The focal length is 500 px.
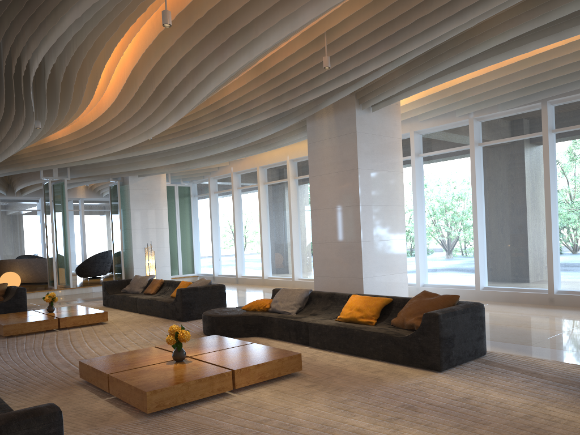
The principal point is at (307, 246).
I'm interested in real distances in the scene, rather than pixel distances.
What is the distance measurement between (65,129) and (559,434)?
11.4 m

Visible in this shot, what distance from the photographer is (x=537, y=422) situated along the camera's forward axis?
349cm

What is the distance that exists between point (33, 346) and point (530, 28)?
747cm

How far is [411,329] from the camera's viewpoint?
551cm

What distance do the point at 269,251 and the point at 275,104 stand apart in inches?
275

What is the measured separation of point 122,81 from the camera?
811 centimetres

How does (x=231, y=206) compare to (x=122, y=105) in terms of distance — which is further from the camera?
(x=231, y=206)

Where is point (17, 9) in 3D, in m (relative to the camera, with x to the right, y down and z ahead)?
(-3.00, -2.45, 5.21)

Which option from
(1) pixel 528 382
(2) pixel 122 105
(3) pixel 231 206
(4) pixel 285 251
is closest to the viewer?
(1) pixel 528 382

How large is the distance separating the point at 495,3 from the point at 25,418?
507 cm

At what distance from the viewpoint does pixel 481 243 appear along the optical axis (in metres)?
9.69

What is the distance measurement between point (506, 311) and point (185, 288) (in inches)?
213

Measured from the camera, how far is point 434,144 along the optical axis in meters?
10.5

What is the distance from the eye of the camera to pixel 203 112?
385 inches

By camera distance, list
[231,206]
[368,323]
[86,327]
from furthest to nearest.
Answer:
[231,206], [86,327], [368,323]

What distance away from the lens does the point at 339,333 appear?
5765 mm

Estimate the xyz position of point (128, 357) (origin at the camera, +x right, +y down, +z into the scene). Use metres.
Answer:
(-1.83, 1.13, 5.12)

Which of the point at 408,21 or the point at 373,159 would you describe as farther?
the point at 373,159

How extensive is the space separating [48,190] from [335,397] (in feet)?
43.0

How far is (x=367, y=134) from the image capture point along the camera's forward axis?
8.74 m

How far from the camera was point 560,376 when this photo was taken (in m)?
4.51

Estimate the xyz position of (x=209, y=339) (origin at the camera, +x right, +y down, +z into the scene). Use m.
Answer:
(-1.15, 1.09, 5.87)

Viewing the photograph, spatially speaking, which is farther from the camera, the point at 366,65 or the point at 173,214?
the point at 173,214
